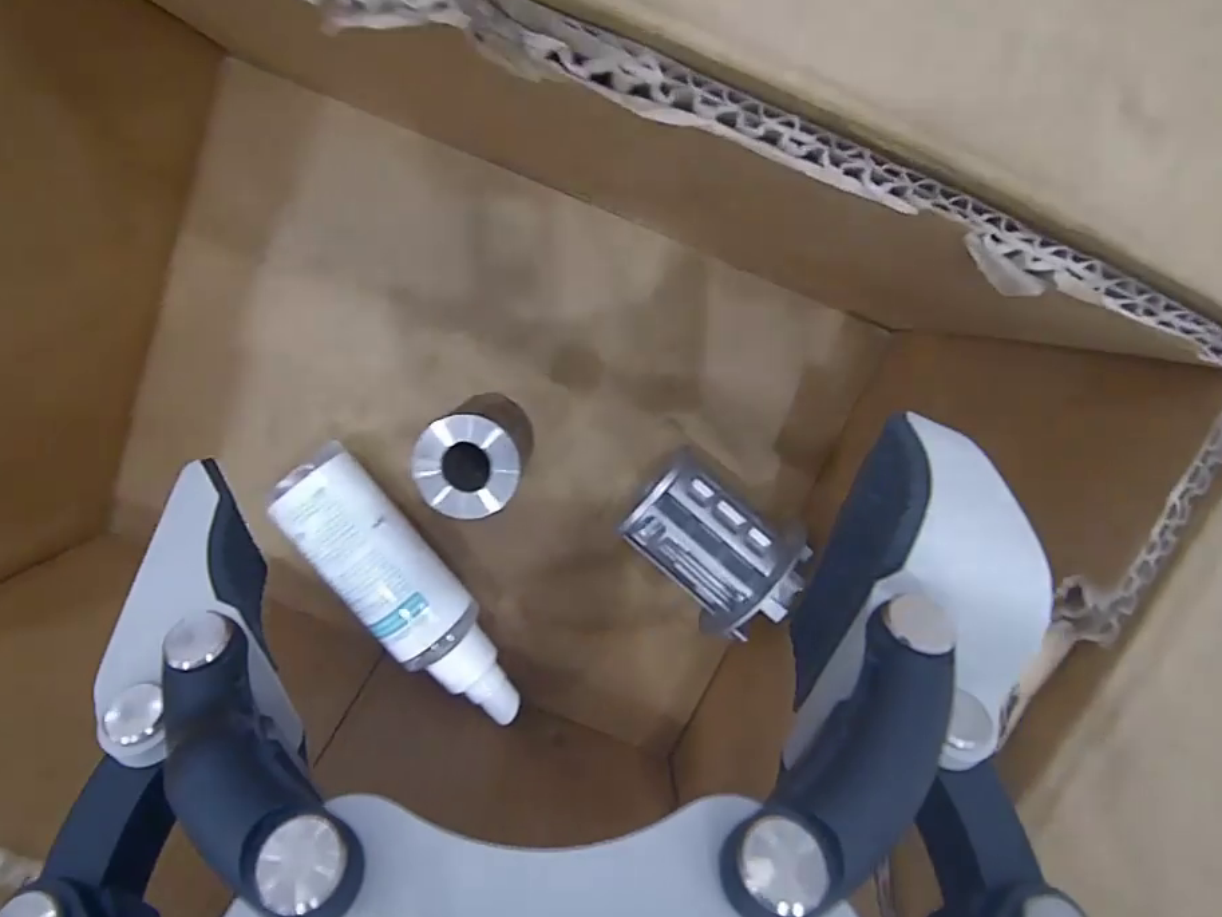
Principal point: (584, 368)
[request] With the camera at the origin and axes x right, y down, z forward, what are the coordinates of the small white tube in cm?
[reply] (-8.8, 4.4, 25.5)
